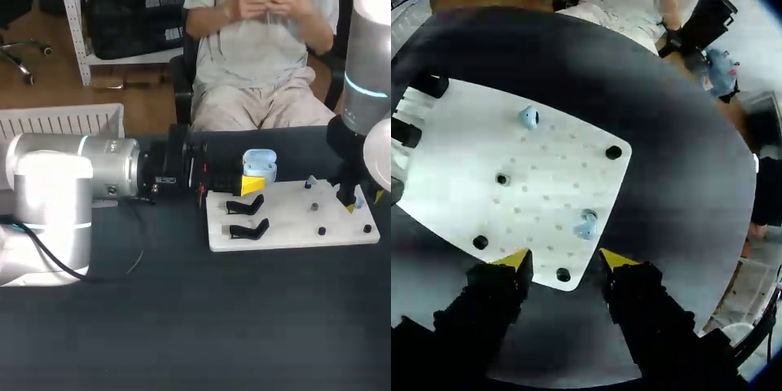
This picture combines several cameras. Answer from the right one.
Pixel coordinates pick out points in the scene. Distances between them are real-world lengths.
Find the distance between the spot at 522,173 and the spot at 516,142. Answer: It comes to 29 mm.
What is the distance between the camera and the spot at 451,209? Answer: Depth: 124 mm.
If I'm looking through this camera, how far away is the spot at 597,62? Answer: 163 mm or so.
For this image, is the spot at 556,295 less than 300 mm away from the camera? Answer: Yes.
